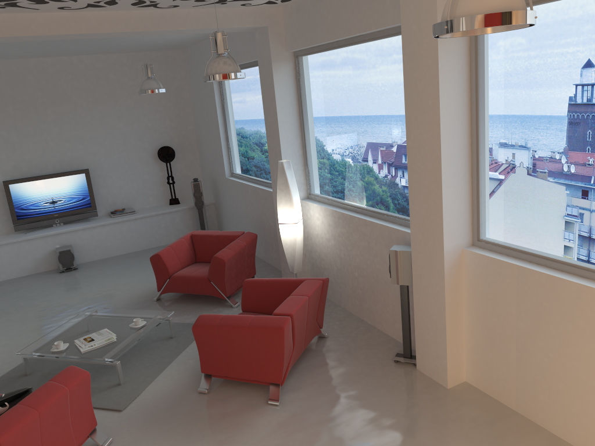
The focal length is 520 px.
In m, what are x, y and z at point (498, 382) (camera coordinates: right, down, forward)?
(1.59, 1.27, 4.09)

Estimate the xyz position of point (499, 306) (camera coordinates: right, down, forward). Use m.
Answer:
(1.53, 0.63, 3.91)

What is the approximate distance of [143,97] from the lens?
31.4ft

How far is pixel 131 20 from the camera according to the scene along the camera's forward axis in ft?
17.3

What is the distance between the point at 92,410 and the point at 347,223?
10.1 ft

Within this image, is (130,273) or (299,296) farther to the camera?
(130,273)

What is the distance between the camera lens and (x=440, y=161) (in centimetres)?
387

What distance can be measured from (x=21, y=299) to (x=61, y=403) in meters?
4.51

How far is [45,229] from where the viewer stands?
892cm

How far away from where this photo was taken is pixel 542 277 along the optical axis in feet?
11.5

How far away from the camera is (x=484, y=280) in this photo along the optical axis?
13.1 feet

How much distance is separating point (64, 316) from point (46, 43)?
370cm

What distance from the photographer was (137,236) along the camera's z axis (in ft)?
30.7

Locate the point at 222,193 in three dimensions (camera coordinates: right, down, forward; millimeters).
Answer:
(-1353, -542, 9340)

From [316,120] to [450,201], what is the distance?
8.23 feet

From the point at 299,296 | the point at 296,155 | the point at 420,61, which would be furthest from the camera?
the point at 296,155

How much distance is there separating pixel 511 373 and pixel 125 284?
18.6 feet

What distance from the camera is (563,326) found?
3438 millimetres

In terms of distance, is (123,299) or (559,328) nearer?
(559,328)

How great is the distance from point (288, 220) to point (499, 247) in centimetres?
269

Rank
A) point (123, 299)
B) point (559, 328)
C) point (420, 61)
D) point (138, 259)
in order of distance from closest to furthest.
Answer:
point (559, 328) < point (420, 61) < point (123, 299) < point (138, 259)

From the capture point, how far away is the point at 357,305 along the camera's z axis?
5.83m

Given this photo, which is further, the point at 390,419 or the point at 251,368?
the point at 251,368
